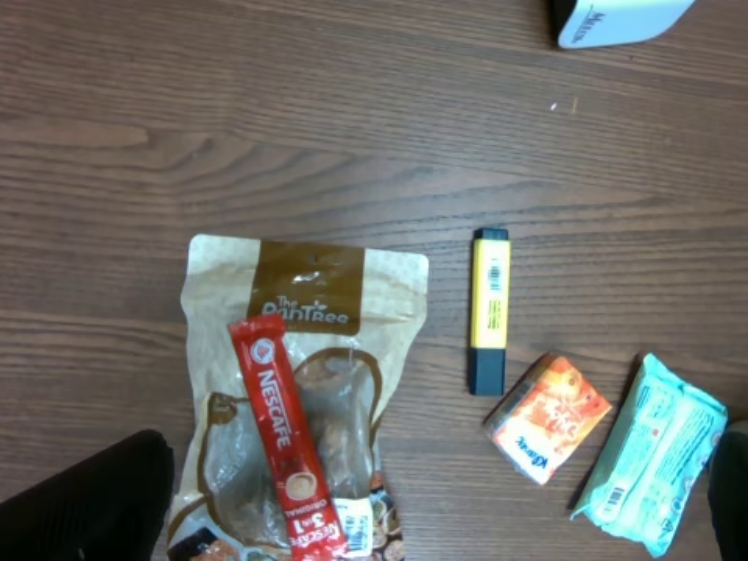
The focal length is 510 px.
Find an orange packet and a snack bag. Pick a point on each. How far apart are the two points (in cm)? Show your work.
Orange packet: at (546, 418), depth ≈ 34.4 cm
Snack bag: at (670, 423), depth ≈ 36.1 cm
Gap across the image ≈ 9.4 cm
Depth gap = 36.1 - 34.4 = 1.7 cm
Total distance = √(gap across the image² + depth gap²) = √(9.4² + 1.7²) = 9.6 cm
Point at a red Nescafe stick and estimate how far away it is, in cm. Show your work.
Position in the image: (317, 536)
Opposite edges: (265, 446), (310, 433)
Size in the image = √((310 - 265)² + (446 - 433)²) = 47 px
Physical size ≈ 2.8 cm
Depth = focal length · physical size / size in the image = 510 · 2.8 / 47 = 30.4 cm
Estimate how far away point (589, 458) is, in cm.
37.9
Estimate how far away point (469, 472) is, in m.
0.364
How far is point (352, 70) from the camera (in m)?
0.348
